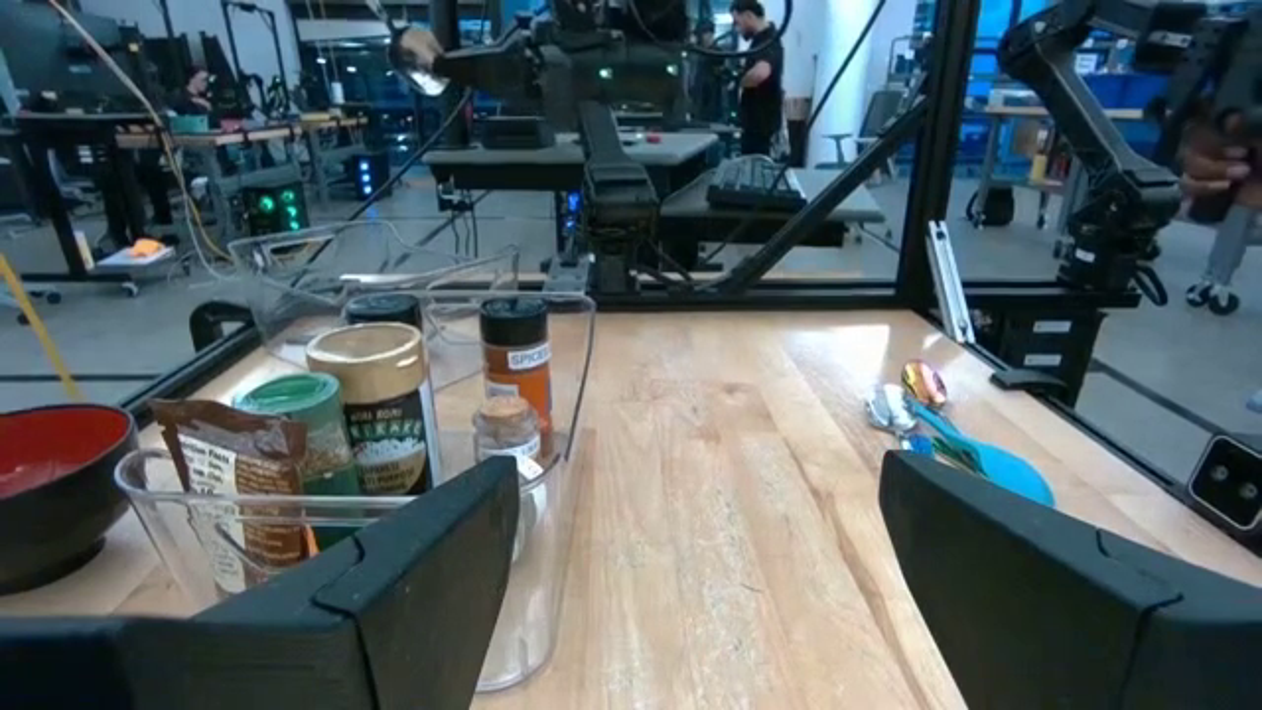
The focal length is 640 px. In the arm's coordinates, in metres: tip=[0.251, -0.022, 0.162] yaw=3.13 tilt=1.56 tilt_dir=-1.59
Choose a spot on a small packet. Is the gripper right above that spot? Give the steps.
Small packet: at (225, 474)
Where the gripper would land: below the picture
Error right in the picture ≈ -0.171 m
Error up in the picture ≈ 0.122 m
Picture right, in the arm's axes = (cos(yaw), sin(yaw)) = (cos(3.13), sin(3.13)) = (-1.000, 0.012)
Picture up, in the arm's axes = (-sin(yaw), cos(yaw)) = (-0.012, -1.000)
Move = error right · picture right + error up · picture up = -0.171 · (-1.000, 0.012) + 0.122 · (-0.012, -1.000) = (0.170, -0.124) m
Goal = tip + move = (0.251, -0.022) + (0.170, -0.124) = (0.421, -0.146) m
Distance to move = √(0.170² + (-0.124)²) = 0.210 m
Lined up (within 0.02 m)? 0.210 ≥ 0.02, so no
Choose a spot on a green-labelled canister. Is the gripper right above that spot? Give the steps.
Green-labelled canister: at (324, 452)
Where the gripper would land: below the picture
Error right in the picture ≈ -0.151 m
Error up in the picture ≈ 0.159 m
Picture right, in the arm's axes = (cos(yaw), sin(yaw)) = (cos(3.13), sin(3.13)) = (-1.000, 0.012)
Picture up, in the arm's axes = (-sin(yaw), cos(yaw)) = (-0.012, -1.000)
Move = error right · picture right + error up · picture up = -0.151 · (-1.000, 0.012) + 0.159 · (-0.012, -1.000) = (0.149, -0.161) m
Goal = tip + move = (0.251, -0.022) + (0.149, -0.161) = (0.400, -0.183) m
Distance to move = √(0.149² + (-0.161)²) = 0.219 m
Lined up (within 0.02 m)? 0.219 ≥ 0.02, so no
